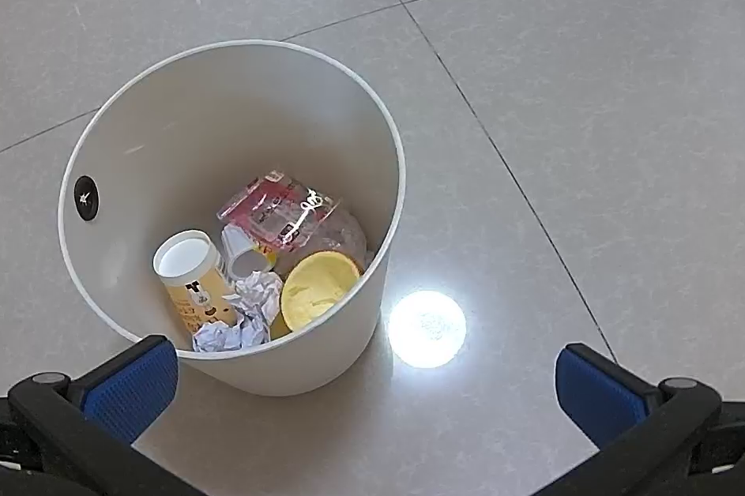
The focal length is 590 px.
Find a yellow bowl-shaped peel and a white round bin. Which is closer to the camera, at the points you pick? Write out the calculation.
Yellow bowl-shaped peel: pixel (318, 288), depth ≈ 50.3 cm
White round bin: pixel (129, 126), depth ≈ 45.1 cm
Compare the depths: 45.1 < 50.3
Answer: white round bin
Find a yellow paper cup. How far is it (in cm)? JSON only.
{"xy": [190, 276], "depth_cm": 48.9}
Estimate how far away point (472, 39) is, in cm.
78.9
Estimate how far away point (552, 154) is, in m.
0.70
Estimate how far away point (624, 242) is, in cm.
64.1
